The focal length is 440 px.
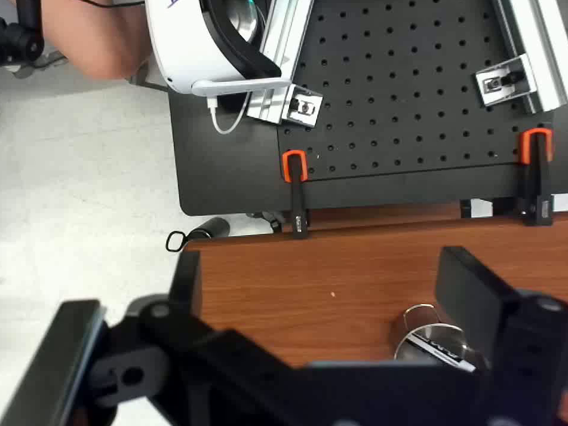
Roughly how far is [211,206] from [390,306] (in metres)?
0.268

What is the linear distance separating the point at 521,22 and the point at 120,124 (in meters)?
1.273

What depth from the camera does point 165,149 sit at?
1461mm

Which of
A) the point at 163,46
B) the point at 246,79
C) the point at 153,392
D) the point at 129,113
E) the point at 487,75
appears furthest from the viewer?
the point at 129,113

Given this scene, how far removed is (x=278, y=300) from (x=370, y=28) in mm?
359

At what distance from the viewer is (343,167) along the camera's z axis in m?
0.561

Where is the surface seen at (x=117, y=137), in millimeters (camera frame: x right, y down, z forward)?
(-576, -261, 1473)

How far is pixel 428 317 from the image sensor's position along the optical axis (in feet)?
1.720

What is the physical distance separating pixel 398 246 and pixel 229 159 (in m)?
0.243

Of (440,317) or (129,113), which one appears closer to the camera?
(440,317)

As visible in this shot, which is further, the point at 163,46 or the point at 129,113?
the point at 129,113

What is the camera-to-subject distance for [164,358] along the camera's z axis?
105mm

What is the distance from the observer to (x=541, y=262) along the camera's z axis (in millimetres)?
535

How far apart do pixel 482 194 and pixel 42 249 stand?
1525 mm

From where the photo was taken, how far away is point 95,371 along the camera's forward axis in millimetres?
96

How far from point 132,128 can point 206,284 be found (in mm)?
1035

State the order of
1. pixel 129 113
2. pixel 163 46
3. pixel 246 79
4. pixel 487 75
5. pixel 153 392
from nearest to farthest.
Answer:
pixel 153 392 < pixel 163 46 < pixel 246 79 < pixel 487 75 < pixel 129 113

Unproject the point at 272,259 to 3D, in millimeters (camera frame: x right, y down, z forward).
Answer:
(-16, 62, 581)

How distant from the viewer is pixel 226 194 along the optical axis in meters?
0.588

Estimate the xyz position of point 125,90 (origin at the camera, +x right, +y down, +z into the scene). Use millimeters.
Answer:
(-540, -417, 1451)

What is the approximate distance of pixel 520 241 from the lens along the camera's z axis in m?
0.535

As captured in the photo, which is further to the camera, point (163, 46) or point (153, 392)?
point (163, 46)

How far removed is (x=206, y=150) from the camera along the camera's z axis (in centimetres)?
58.1
